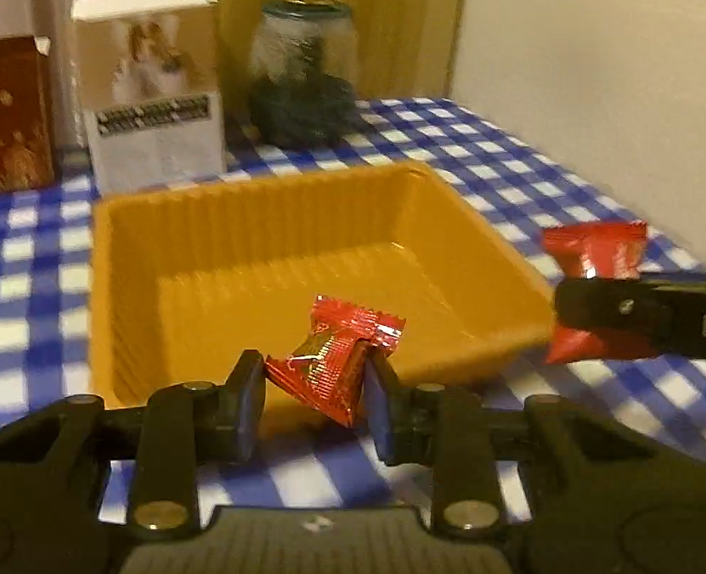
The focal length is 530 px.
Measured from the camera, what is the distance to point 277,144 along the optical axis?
588 millimetres

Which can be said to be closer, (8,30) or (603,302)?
(603,302)

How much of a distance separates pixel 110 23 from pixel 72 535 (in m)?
0.454

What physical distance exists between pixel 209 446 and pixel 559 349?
162 millimetres

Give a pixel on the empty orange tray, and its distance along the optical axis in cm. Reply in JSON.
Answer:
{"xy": [203, 240], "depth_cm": 39.7}

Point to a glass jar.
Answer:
[305,69]

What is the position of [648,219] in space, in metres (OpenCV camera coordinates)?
(0.343, -0.070, 0.539)

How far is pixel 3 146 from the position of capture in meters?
0.424

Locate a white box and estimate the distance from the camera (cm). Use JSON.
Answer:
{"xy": [149, 85], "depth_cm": 43.6}

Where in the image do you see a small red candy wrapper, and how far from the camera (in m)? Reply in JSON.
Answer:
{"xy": [330, 357], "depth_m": 0.151}

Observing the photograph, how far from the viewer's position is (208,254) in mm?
403

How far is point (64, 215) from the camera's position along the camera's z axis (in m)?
0.448

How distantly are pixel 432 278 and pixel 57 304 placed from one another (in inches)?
11.64

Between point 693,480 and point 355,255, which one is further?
point 355,255

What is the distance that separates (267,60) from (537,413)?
524 mm

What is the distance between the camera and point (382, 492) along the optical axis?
0.277 metres

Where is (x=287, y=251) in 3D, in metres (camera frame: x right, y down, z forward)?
(-0.053, -0.028, 0.427)

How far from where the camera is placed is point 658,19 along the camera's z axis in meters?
0.445

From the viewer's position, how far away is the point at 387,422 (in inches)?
4.17

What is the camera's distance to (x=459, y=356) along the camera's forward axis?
0.902 ft

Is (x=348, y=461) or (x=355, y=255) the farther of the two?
(x=355, y=255)
